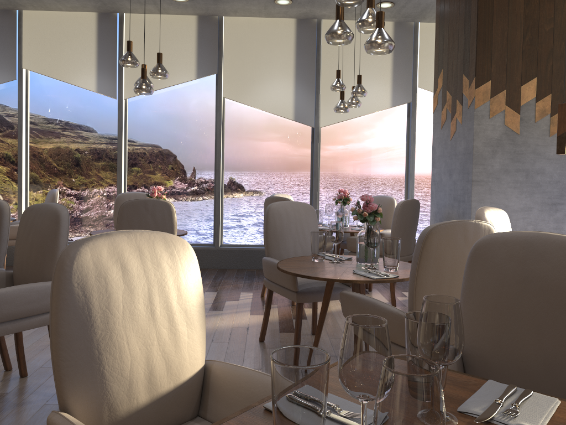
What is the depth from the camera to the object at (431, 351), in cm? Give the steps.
Edge pixels: (443, 314), (443, 389)
Actual size parallel to the image plane ≈ 17.0 cm
Apparent size = 389 − 314 = 75 px
Focal length ≈ 490 px
Distance from the camera = focal length × actual size ÷ apparent size = 490 × 17.0 ÷ 75 = 111.1 cm
